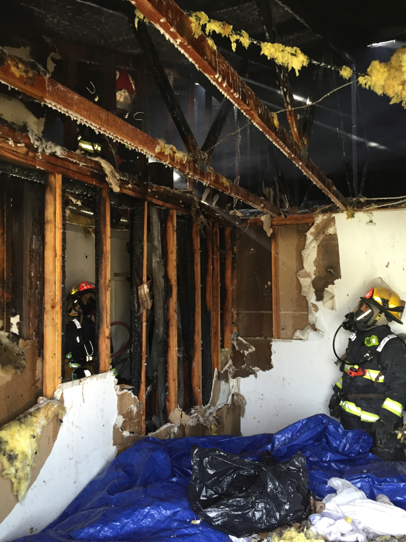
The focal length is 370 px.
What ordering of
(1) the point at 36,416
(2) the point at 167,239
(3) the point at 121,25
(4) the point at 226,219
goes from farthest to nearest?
(4) the point at 226,219
(2) the point at 167,239
(3) the point at 121,25
(1) the point at 36,416

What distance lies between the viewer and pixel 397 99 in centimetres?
163

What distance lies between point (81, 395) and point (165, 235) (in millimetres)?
1566

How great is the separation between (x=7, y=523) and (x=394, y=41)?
153 inches

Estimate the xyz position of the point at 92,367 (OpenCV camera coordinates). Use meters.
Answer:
(-0.93, 0.81, 3.15)

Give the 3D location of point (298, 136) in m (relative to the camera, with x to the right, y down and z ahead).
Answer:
(0.55, -0.77, 2.14)

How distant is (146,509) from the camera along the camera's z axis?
2.02 metres

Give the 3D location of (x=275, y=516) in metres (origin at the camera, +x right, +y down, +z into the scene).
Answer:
(0.39, 1.32, 2.00)

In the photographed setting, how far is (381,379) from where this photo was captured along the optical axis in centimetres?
322

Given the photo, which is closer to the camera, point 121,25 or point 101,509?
point 101,509

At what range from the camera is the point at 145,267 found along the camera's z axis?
2.97m

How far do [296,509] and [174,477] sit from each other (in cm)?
79

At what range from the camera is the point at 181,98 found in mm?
4105

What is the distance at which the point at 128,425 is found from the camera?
2758 millimetres

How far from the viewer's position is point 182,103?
4.17 metres

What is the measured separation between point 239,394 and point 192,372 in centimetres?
101

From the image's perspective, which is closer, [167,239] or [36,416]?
[36,416]

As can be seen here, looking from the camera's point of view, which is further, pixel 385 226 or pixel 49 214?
pixel 385 226

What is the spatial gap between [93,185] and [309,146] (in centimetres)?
303

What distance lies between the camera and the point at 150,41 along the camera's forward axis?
1.79 meters

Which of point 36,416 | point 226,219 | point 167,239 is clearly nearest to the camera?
point 36,416

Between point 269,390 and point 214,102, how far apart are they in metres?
3.36

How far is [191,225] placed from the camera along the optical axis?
148 inches
